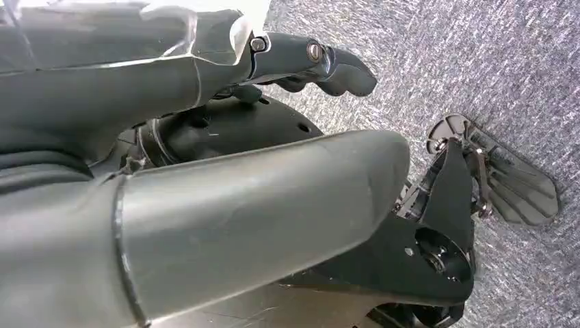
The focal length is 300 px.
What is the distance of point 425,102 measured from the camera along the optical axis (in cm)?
56.0

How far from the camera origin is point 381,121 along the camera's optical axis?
633mm

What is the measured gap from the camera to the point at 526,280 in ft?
1.488

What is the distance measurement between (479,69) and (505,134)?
11.7cm

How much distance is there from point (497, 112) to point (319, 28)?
1.484 feet

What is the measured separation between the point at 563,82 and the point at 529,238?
0.231 m

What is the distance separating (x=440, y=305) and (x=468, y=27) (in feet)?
1.607

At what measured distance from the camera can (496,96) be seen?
473 mm

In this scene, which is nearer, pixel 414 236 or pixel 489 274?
pixel 414 236

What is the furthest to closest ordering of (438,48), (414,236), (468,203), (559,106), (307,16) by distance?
(307,16), (438,48), (559,106), (468,203), (414,236)

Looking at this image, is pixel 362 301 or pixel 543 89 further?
pixel 543 89

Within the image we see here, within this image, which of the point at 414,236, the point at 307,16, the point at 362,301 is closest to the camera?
the point at 362,301

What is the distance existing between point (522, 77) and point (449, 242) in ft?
1.198

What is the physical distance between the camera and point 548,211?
419 millimetres

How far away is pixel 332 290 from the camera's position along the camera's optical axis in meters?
0.162

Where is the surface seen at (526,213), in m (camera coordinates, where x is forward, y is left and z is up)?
(0.435, -0.352, -0.072)

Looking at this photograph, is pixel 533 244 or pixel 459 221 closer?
pixel 459 221

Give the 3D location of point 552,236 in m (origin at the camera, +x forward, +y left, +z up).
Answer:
(0.428, -0.383, -0.103)

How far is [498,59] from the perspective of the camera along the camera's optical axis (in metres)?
0.467

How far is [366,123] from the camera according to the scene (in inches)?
26.06

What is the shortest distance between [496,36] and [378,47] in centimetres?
21.6

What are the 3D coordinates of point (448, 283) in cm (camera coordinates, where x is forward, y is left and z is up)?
(19.9, -10.8, -8.0)

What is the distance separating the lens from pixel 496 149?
0.461 metres
